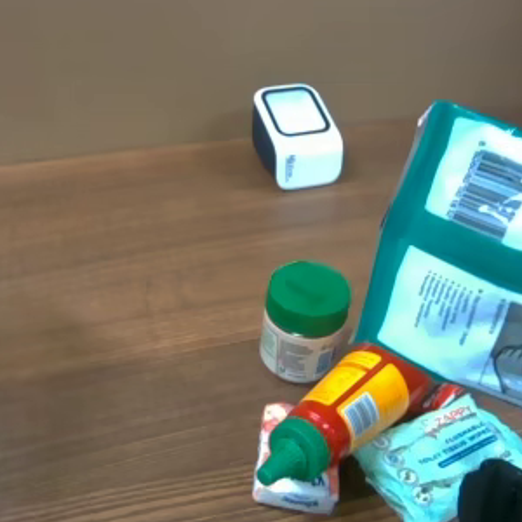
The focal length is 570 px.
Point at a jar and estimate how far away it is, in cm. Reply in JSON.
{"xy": [308, 287], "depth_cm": 44.8}
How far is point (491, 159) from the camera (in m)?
0.256
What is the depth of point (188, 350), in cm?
51.2
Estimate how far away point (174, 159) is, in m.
0.772
